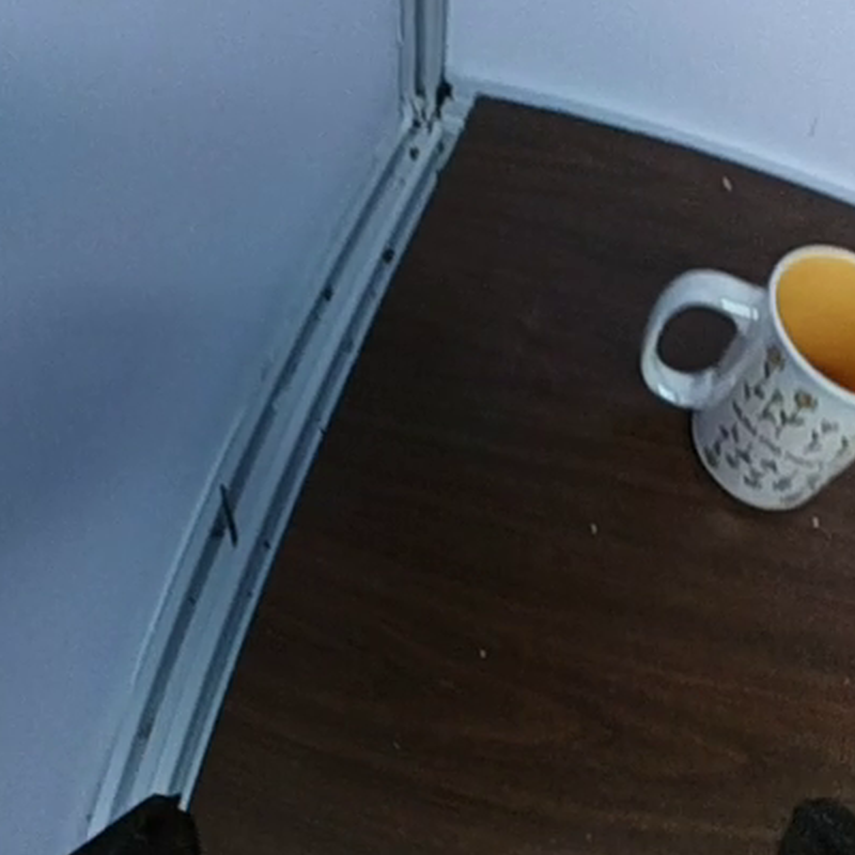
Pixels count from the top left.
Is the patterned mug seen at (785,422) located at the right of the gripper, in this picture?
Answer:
Yes
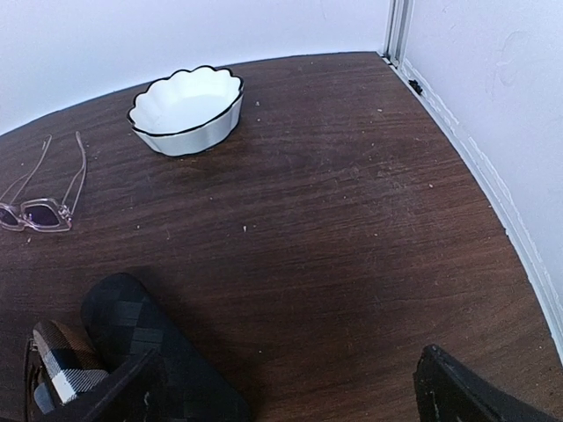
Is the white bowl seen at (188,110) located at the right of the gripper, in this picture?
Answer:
No
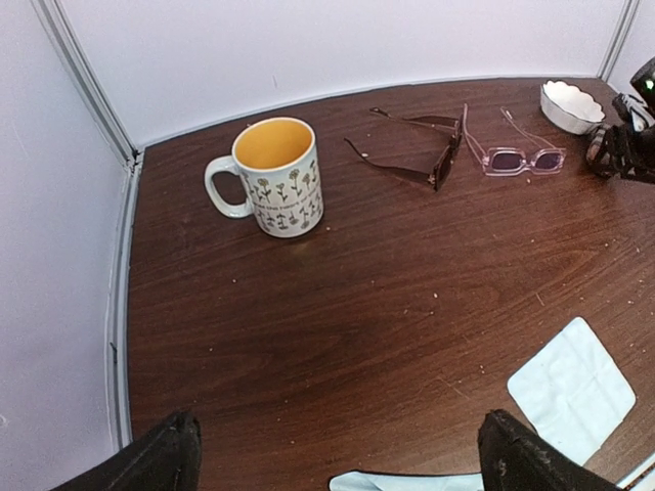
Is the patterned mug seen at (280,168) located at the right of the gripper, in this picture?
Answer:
No
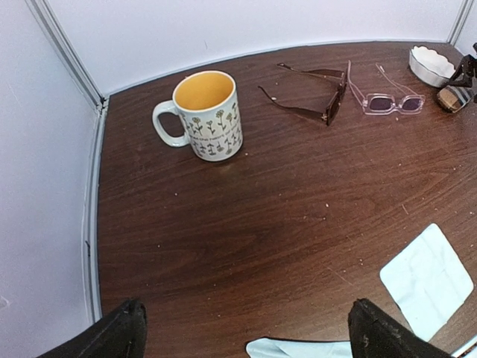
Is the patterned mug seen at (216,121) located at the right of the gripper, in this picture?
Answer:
No
